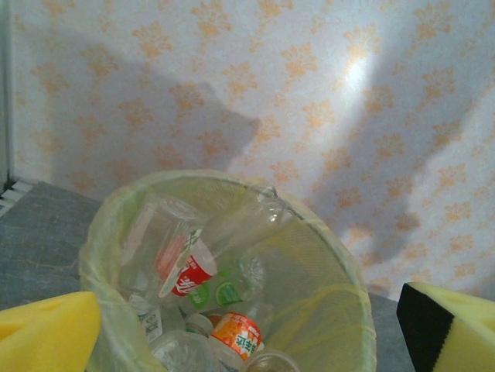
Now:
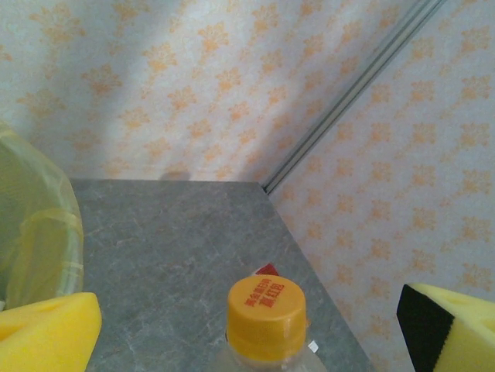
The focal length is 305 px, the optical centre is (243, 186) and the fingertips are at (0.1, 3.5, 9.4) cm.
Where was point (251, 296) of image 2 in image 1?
out of view
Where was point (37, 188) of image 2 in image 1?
[339, 268]
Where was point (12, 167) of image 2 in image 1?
[322, 250]
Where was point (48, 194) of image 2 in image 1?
[347, 274]
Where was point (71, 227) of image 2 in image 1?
[365, 302]
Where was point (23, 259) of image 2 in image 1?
[302, 316]
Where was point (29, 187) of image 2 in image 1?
[329, 266]
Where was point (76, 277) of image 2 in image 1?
[372, 340]
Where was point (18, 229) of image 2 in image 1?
[306, 293]
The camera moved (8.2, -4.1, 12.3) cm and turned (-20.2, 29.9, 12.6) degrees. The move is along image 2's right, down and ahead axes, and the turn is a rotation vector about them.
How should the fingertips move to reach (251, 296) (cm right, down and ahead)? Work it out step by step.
Match in image 1: out of view, so can't triangulate
Estimated depth ≈ 9.6 cm
Right of the camera = (x − centre x) × depth / focal length = (251 − 243) × 9.6 / 305 = 0.3 cm
Down from the camera = (y − centre y) × depth / focal length = (296 − 186) × 9.6 / 305 = 3.5 cm
From the fingertips = (right, down, depth) − fingertips = (0.3, 3.5, 9.6) − (0.1, 3.5, 9.4) = (0.2, 0.0, 0.2) cm
Between the fingers? yes
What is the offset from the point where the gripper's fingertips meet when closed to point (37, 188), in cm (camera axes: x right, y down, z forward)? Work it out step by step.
Match in image 1: (339, 268)
Lens distortion: small
Without the rotation = (339, 268) rotated by (20.2, -29.9, -12.6) degrees = (178, 152)
Disparity in x = 178 − 37 = 141 px
Pixels from centre = 178 − 243 = -65 px
Depth = (focal length × move right − pixels from centre × move ahead) / disparity = (305 × 8.2 − (-65) × 12.3) / 141 = (2501 − (-799.5)) / 141 = 3300.5 / 141 = 23.4 cm
Right of the camera ≈ -16.0 cm
Down from the camera ≈ 0.2 cm
From the fingertips = (right, down, depth) − fingertips = (-16.0, 0.2, 23.4) − (0.1, 3.5, 9.4) = (-16.1, -3.3, 14.0) cm
Between the fingers? no
